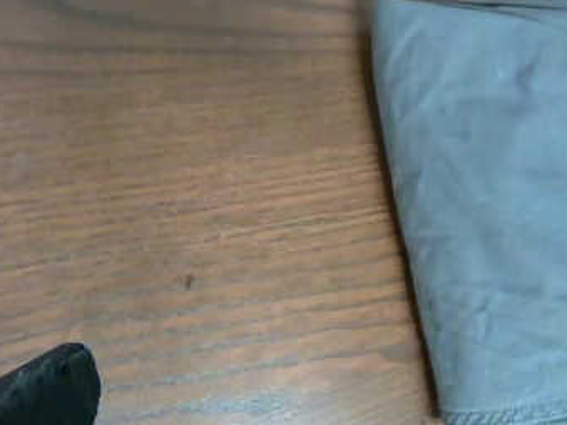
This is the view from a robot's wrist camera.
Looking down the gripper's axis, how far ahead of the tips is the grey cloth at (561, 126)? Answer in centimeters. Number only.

28.0

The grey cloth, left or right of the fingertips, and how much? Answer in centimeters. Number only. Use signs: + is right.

14.0

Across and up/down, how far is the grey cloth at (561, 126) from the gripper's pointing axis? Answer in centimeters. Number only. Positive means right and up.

14.0, -6.0

